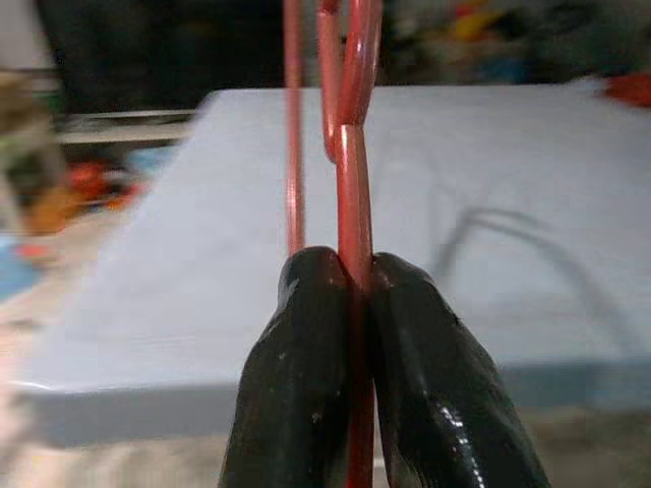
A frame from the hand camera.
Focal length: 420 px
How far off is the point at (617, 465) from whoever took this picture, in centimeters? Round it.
Approximately 91 cm.

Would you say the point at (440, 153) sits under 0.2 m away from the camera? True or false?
false

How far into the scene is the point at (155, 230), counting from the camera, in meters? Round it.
0.36 m or so.

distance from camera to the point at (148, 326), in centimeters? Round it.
It's roughly 25 cm from the lens.

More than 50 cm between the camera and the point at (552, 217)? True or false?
false

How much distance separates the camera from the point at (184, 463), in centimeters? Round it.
It's 92 cm away.

